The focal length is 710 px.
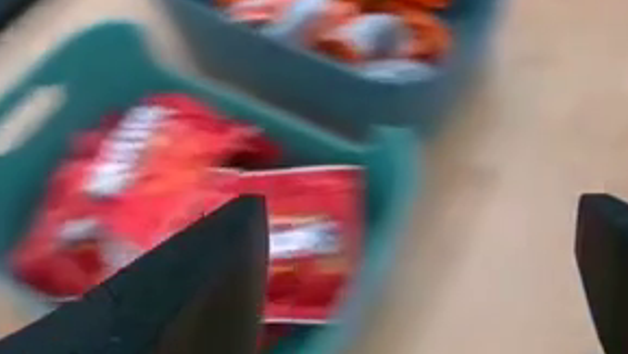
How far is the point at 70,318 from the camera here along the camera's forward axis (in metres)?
0.071

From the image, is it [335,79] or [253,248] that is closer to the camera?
[253,248]

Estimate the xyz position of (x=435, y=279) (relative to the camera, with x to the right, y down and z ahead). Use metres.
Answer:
(0.064, 0.052, 0.368)

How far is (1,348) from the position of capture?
0.066 meters

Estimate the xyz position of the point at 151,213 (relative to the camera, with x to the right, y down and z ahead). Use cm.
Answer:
(-7.4, 1.6, 33.2)

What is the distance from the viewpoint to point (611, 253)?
0.093 metres

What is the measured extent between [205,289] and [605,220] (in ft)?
0.179

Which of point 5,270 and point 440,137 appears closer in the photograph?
point 5,270

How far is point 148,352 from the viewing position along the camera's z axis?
68 millimetres

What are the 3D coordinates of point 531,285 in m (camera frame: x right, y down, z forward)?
(0.112, 0.055, 0.360)

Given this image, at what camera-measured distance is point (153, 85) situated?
1.301 ft

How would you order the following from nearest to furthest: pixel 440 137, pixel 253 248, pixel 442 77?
pixel 253 248
pixel 442 77
pixel 440 137

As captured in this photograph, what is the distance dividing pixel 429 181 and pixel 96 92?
19.1cm

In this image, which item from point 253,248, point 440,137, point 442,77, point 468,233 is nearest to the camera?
point 253,248

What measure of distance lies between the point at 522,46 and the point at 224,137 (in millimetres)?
222

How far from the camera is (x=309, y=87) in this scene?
1.213ft

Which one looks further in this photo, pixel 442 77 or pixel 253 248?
pixel 442 77

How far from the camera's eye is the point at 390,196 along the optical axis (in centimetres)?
32.0

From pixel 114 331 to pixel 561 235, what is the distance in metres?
0.342

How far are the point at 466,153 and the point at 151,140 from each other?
0.587 ft

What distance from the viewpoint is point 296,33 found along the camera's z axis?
402 mm

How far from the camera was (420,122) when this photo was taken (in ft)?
1.215

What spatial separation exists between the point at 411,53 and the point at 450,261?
0.131 m
